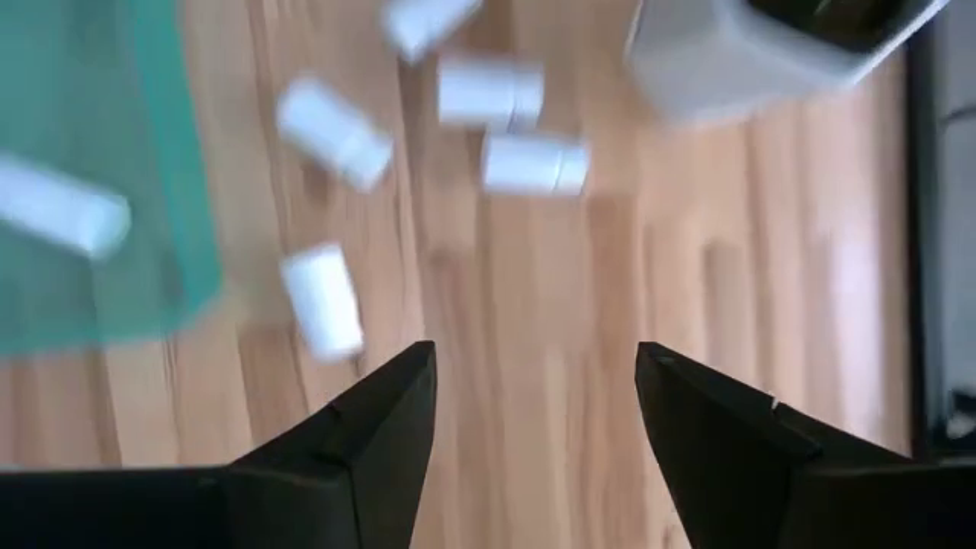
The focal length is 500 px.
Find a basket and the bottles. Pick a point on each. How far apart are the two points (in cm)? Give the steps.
Basket: pixel (92, 290), depth: about 33.4 cm
Bottles: pixel (324, 298), depth: about 32.3 cm
Gap across the image: about 16.4 cm
Depth gap = 33.4 - 32.3 = 1.1 cm
Straight-line distance = sqrt(gap across the image^2 + depth gap^2) = sqrt(16.4^2 + 1.1^2) = 16.4 cm
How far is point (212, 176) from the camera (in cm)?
34.1
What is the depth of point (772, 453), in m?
0.061
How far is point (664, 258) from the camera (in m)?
0.391
